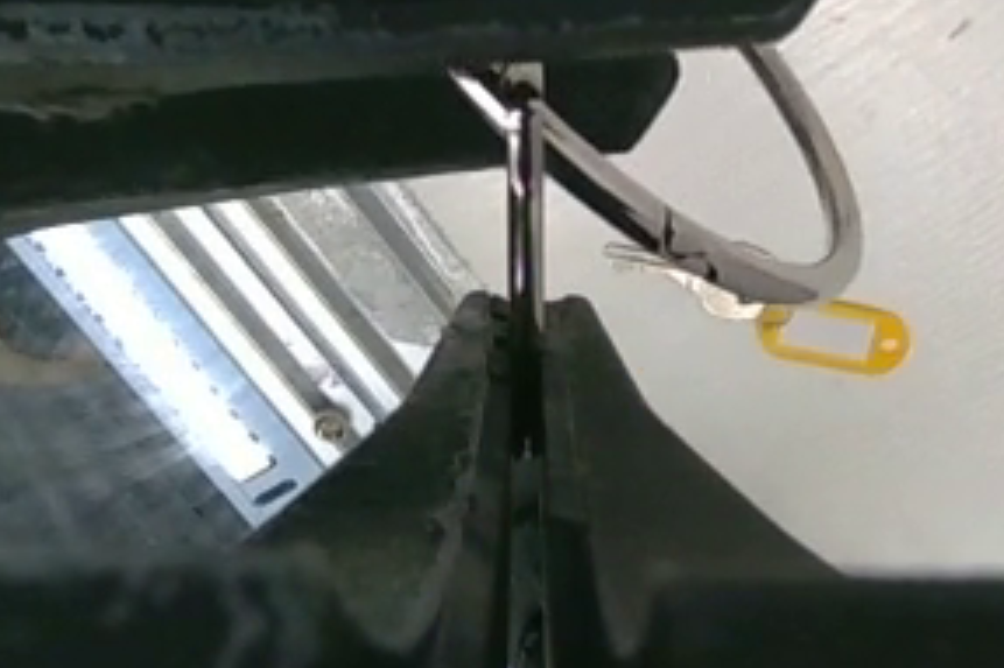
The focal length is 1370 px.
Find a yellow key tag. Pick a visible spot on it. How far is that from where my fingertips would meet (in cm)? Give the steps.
Where the fingertips would meet: at (530, 315), depth ≈ 14.9 cm
Yellow key tag: at (883, 351), depth ≈ 43.4 cm
Ahead = object depth - fingertip depth = 43.4 - 14.9 = 28.5 cm
Right of the fingertips ≈ 11.0 cm
Down from the fingertips ≈ 4.6 cm
Total distance = √(ahead² + right² + down²) = √(28.5² + 11.0² + 4.6²) = 30.9 cm
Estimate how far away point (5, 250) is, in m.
0.455
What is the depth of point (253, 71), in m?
0.094
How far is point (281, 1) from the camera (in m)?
0.092
